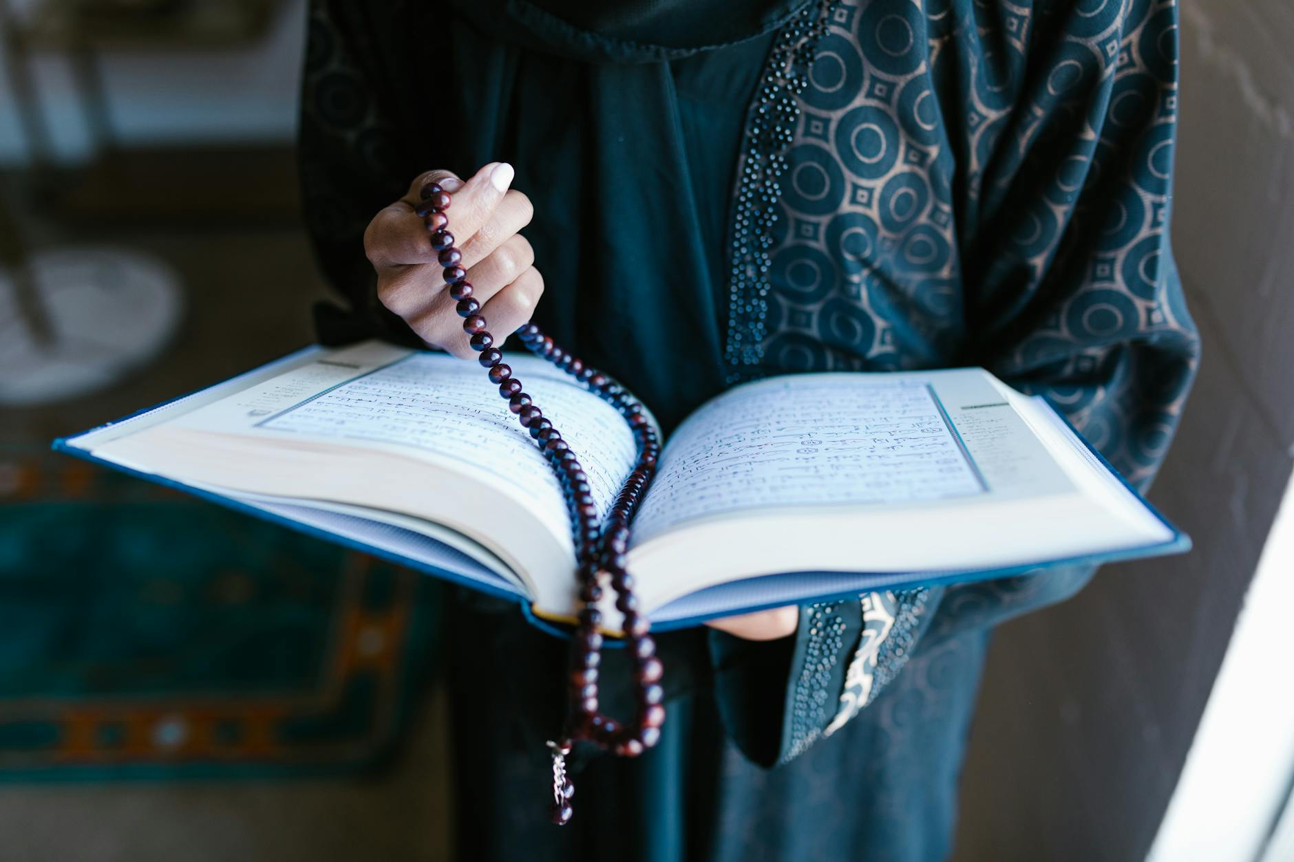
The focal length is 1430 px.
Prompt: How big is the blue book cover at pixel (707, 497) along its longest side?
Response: ~35.0 cm.

